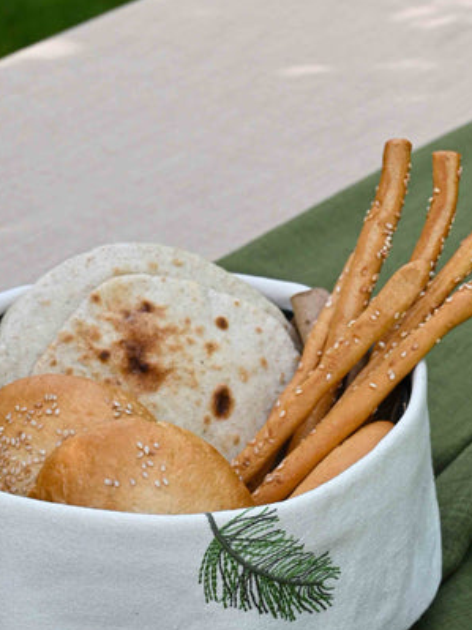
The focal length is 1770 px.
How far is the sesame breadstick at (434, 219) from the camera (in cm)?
82.7
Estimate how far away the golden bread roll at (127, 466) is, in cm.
67.5
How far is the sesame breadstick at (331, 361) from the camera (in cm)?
77.2
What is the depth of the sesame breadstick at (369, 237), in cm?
83.1
